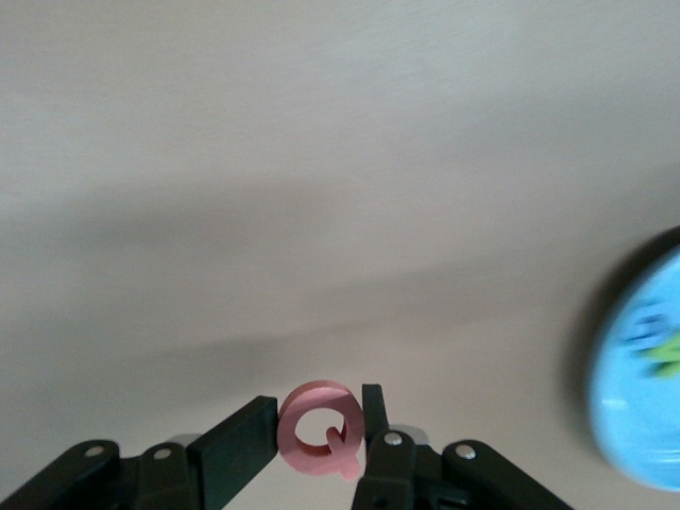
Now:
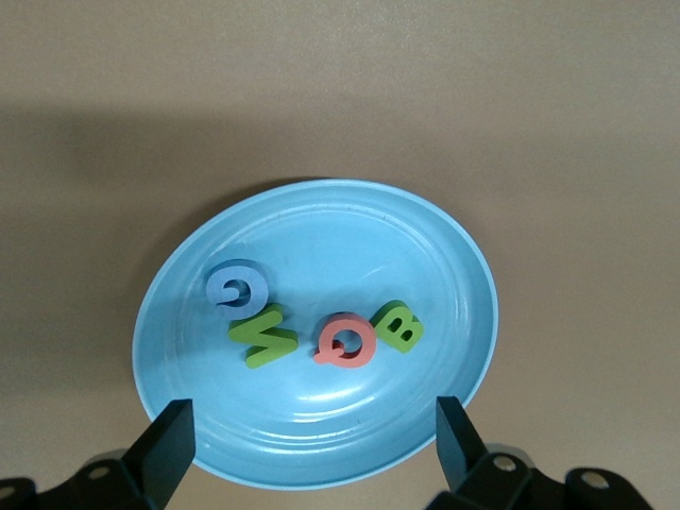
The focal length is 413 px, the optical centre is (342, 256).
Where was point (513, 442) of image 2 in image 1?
out of view
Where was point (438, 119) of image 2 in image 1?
out of view
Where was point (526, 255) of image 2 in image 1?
out of view
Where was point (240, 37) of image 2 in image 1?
[641, 137]
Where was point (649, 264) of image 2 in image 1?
out of view
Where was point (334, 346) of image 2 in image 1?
out of view
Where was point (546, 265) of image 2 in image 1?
out of view
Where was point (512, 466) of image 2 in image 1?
on the gripper
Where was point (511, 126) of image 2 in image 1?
out of view
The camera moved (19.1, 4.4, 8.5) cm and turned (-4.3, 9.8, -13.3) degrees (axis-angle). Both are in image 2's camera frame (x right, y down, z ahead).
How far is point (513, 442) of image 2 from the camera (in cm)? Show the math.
In image 1: out of view, so can't triangulate
Depth by eye: about 32.0 cm
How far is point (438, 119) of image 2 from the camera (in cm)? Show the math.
In image 1: out of view, so can't triangulate
Depth by eye: about 20.9 cm
